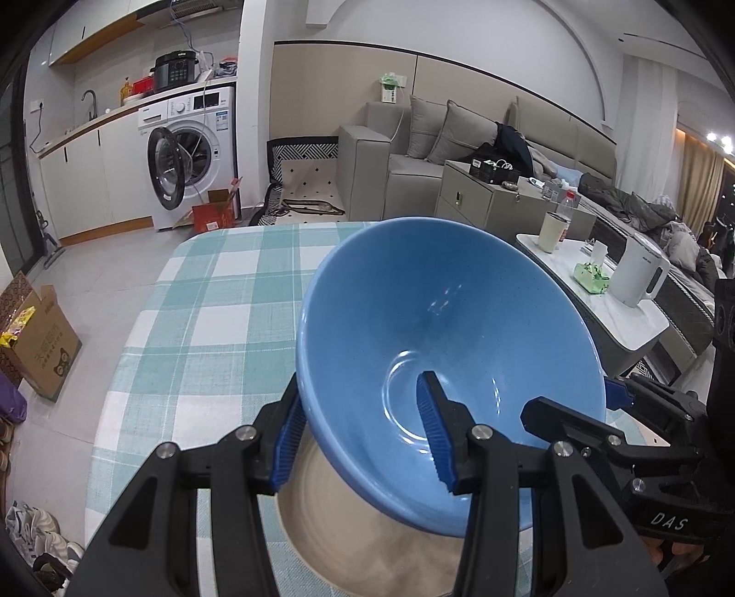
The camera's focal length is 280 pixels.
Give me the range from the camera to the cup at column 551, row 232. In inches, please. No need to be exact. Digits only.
30
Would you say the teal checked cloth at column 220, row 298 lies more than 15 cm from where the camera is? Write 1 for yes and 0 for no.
1
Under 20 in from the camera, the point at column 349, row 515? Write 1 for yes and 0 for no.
1
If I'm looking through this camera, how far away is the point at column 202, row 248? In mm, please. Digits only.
468
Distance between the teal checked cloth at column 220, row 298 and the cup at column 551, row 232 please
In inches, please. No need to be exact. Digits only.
37
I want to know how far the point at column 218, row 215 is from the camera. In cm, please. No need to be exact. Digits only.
123
